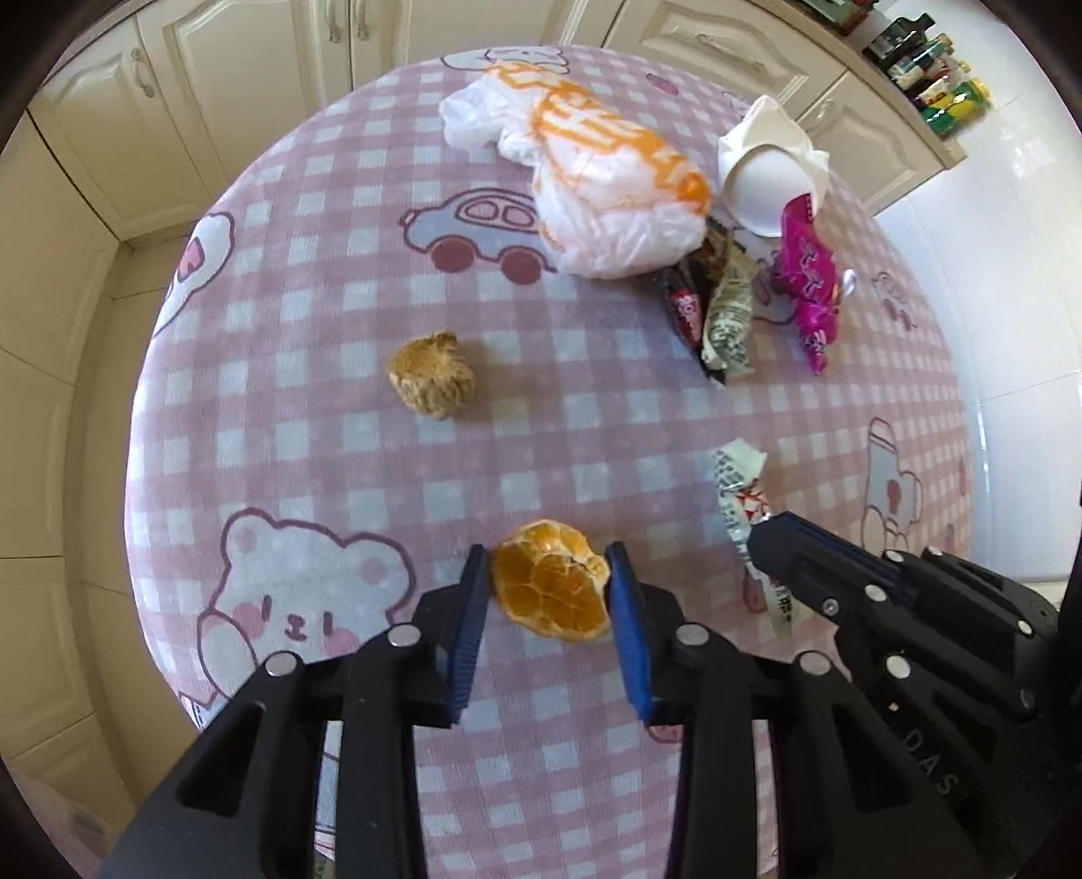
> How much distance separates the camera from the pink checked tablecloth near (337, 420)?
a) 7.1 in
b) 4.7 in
b
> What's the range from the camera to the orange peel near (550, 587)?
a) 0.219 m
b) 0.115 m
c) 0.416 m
b
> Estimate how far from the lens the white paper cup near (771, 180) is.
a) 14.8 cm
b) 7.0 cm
a
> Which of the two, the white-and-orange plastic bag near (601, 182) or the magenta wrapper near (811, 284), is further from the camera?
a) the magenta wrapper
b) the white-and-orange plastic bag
a
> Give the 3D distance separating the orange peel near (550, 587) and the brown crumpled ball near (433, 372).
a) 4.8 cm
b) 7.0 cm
b
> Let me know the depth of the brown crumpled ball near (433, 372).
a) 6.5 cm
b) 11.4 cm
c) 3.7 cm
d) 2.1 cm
b
